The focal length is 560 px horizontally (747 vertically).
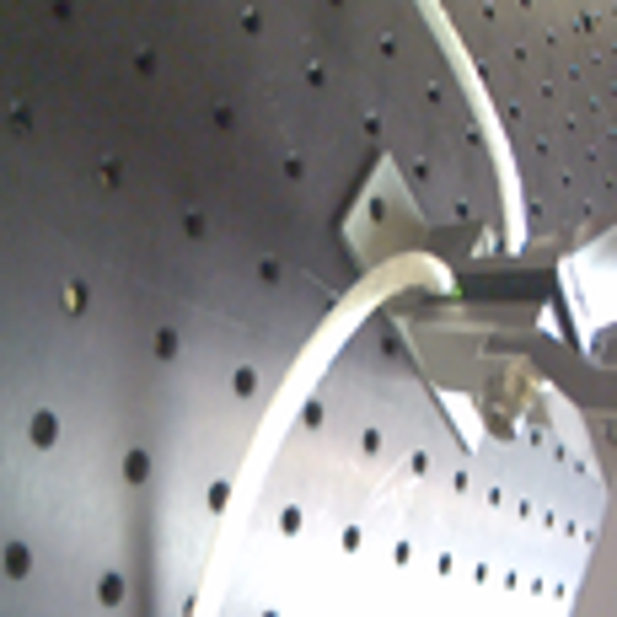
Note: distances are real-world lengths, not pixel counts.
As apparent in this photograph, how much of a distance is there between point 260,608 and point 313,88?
4.68 inches

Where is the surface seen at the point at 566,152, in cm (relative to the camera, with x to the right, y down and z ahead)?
(13.0, -6.0, 26.2)

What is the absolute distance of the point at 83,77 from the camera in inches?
5.08

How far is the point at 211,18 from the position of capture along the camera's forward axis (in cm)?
15.0

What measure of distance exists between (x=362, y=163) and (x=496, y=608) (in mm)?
152

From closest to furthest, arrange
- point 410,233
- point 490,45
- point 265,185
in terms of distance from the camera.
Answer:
1. point 265,185
2. point 410,233
3. point 490,45

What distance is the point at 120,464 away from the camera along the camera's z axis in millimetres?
133

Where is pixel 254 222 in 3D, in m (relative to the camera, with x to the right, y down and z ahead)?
(-0.015, -0.018, 0.157)

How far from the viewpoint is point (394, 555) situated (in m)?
0.187

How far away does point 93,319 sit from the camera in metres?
0.130

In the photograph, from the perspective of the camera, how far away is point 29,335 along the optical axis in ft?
0.396

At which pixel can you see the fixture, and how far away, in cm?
[383, 217], 18.1 cm

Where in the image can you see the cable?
[287,421]

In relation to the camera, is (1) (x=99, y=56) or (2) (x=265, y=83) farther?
(2) (x=265, y=83)

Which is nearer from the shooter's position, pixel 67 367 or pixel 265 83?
pixel 67 367

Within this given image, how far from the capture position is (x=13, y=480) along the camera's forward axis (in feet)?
0.384

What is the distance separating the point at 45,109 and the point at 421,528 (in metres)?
0.157

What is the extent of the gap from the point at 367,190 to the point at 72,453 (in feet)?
0.347

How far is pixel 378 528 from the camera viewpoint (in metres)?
0.181
